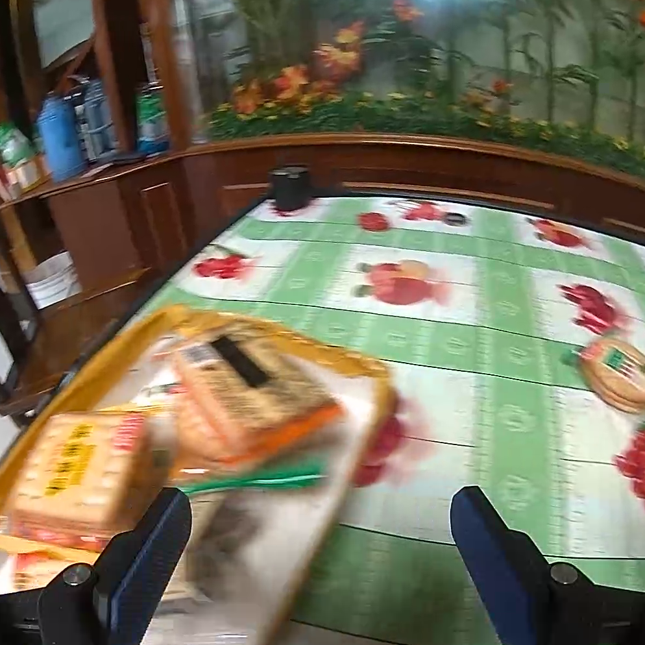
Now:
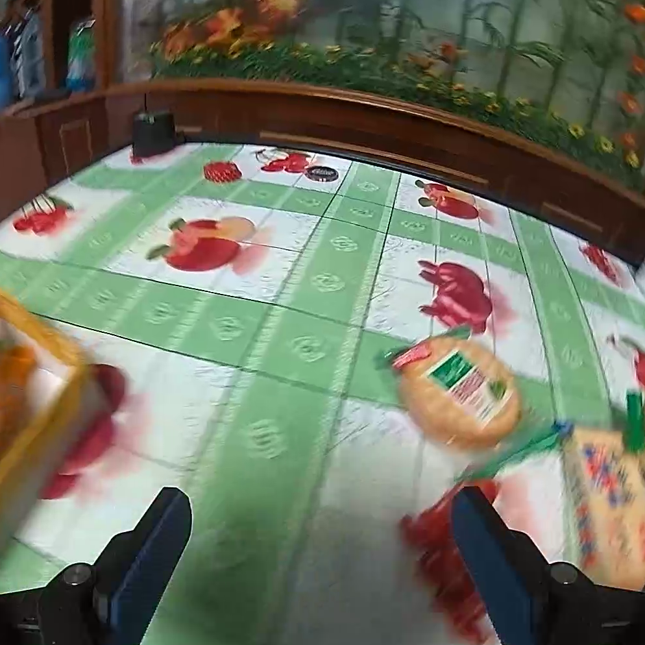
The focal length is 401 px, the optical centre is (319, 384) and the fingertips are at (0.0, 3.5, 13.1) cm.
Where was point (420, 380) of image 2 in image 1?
[599, 368]
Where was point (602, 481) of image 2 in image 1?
out of view
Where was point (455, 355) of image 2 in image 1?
[614, 349]
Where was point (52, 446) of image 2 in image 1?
[364, 441]
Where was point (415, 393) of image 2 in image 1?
[596, 378]
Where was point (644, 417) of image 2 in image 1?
out of view
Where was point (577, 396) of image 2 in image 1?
out of view
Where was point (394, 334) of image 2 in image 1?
[565, 341]
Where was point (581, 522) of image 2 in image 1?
out of view
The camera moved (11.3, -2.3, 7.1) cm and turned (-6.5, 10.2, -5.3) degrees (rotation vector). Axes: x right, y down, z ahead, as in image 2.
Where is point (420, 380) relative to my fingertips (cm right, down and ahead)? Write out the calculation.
Match in image 1: (599, 368)
Lens distortion: too large to triangulate
Depth by eye ≈ 20.8 cm
Right of the camera = (x − centre x) × depth / focal length = (420 − 319) × 20.8 / 401 = 5.2 cm
Down from the camera = (y − centre y) × depth / focal length = (380 − 384) × 20.8 / 401 = -0.2 cm
Offset = (right, down, depth) − fingertips = (5.2, -0.2, 20.8) − (0.0, 3.5, 13.1) = (5.2, -3.7, 7.7) cm
Between the fingers? no
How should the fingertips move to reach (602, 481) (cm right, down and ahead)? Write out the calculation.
Match in image 1: out of view, so can't triangulate
Depth by eye ≈ 18.0 cm
Right of the camera ≈ 16.0 cm
Down from the camera ≈ 5.5 cm
Offset = (right, down, depth) − fingertips = (16.0, 5.5, 18.0) − (0.0, 3.5, 13.1) = (16.0, 2.0, 4.9) cm
Between the fingers? no
